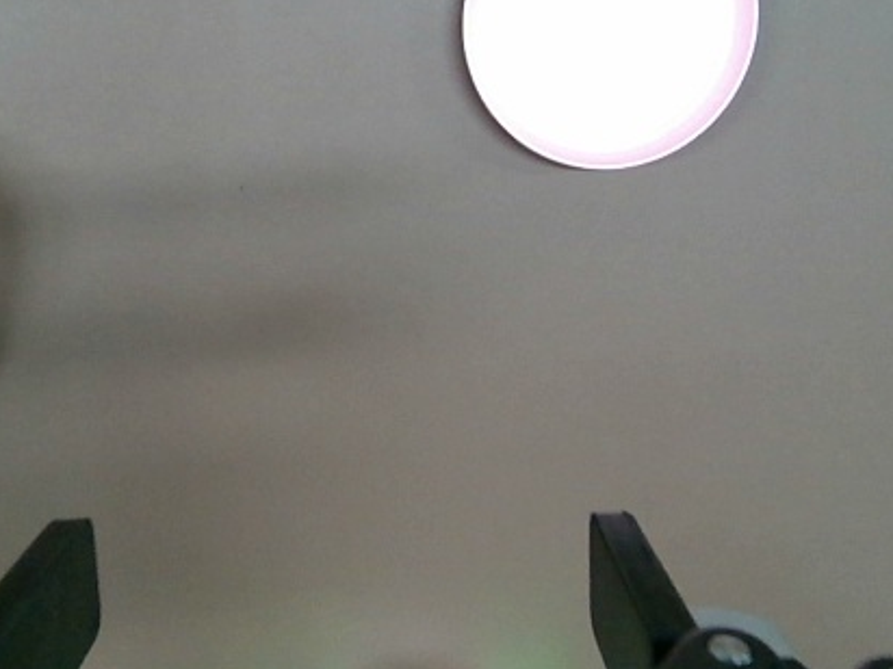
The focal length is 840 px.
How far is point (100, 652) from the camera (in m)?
0.697
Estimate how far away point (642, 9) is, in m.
0.574
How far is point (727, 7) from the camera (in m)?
0.565
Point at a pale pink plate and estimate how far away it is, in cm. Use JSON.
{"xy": [610, 16], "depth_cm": 57.5}
